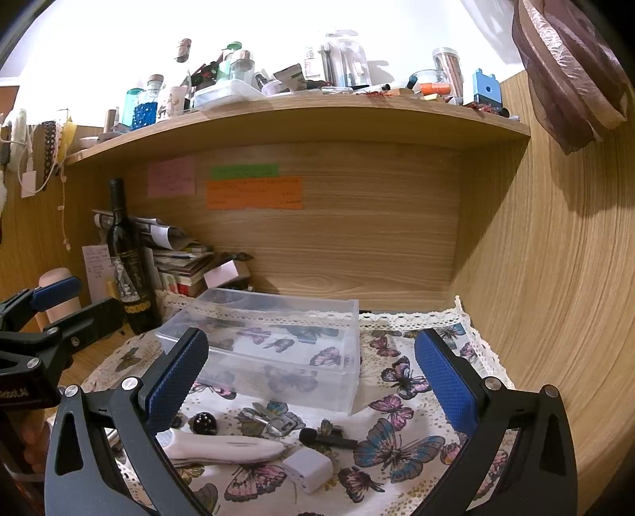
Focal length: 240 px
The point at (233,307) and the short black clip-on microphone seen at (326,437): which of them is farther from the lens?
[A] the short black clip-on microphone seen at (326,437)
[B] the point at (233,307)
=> [B] the point at (233,307)
